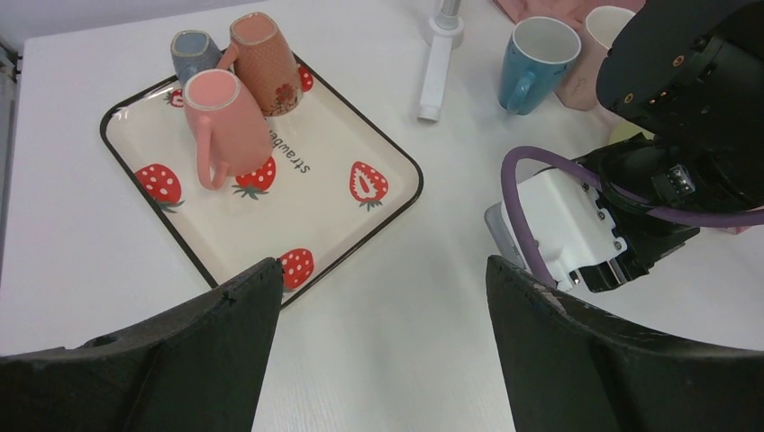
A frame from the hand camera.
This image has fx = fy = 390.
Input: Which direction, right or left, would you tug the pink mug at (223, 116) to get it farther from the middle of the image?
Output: left
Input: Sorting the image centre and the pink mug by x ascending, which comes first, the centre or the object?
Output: the object
